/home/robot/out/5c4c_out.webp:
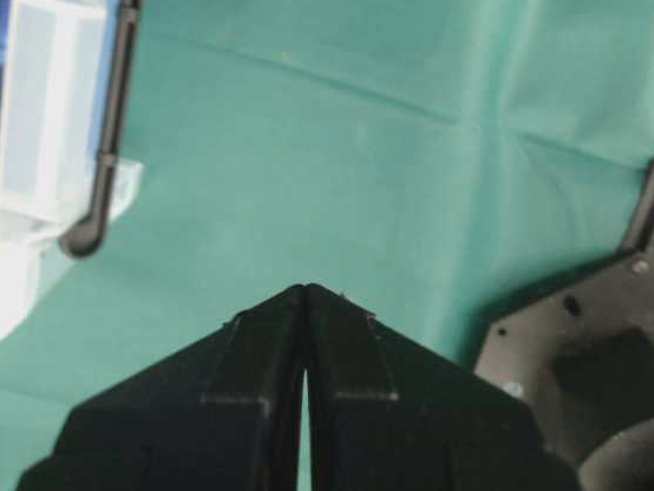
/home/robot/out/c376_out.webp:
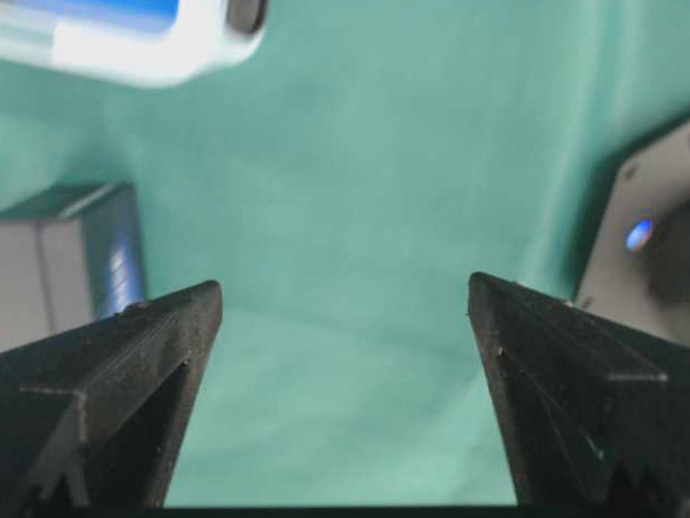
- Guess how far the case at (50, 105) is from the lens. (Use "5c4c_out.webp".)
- Around 25.1 cm.
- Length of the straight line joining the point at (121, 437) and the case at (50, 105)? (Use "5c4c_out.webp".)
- Looks like 19.7 cm.
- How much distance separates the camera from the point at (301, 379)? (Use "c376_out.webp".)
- Approximately 46.7 cm.
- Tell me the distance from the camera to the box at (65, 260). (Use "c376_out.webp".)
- It's about 35.4 cm away.
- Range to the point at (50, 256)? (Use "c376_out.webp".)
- The point at (50, 256) sits about 35.3 cm away.
